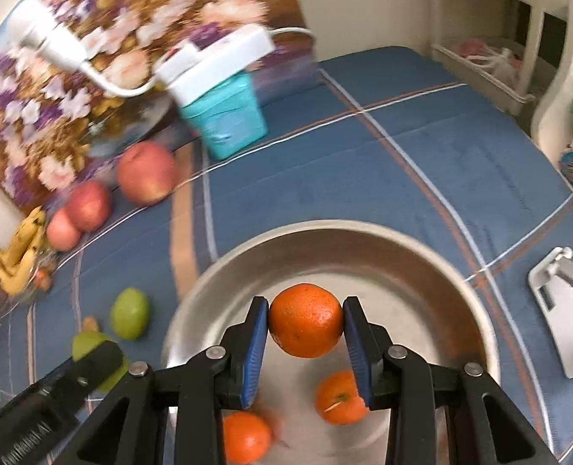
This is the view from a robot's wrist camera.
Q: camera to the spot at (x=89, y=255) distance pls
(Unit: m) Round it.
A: approx. 0.29 m
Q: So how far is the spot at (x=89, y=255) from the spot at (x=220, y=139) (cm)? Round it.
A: approx. 25 cm
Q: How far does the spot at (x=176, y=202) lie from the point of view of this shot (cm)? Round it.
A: approx. 27 cm
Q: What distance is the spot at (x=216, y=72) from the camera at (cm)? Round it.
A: approx. 21 cm
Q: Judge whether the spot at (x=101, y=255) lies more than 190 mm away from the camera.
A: yes
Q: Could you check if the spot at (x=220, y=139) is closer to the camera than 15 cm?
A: no
